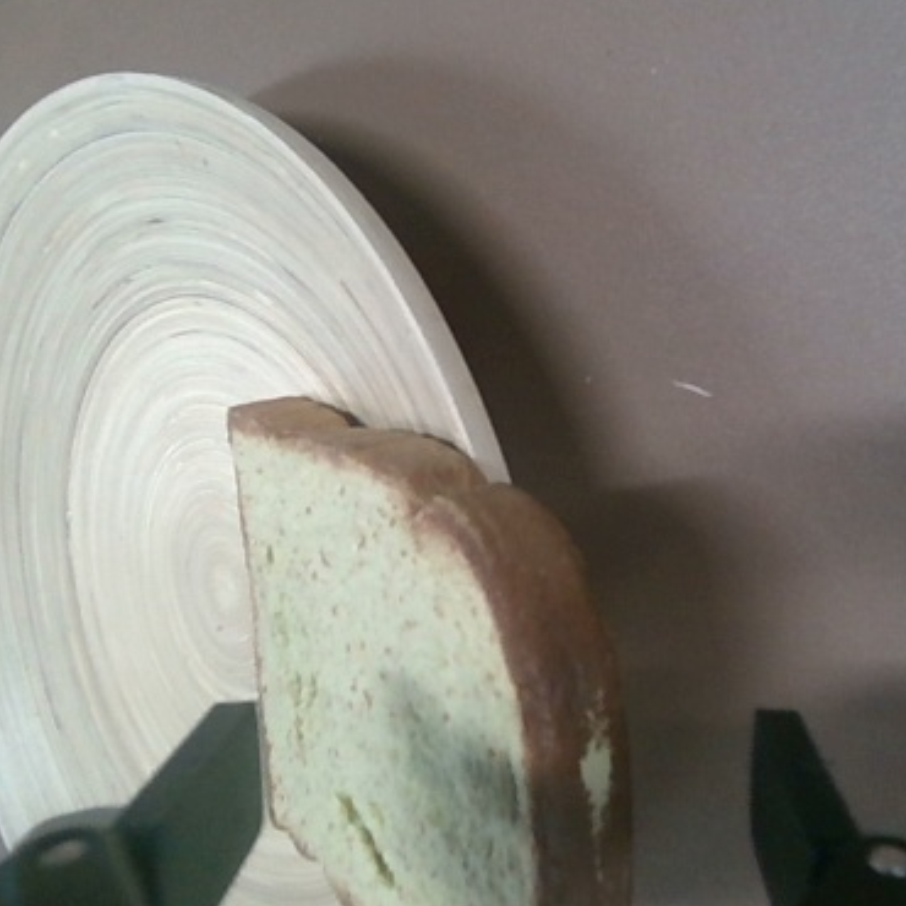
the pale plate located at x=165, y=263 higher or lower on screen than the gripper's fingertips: Higher
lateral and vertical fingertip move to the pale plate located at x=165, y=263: Left by 11 cm / up by 9 cm
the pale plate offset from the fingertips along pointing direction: 13 cm
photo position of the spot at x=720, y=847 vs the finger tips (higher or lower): Lower
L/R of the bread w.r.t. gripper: Left
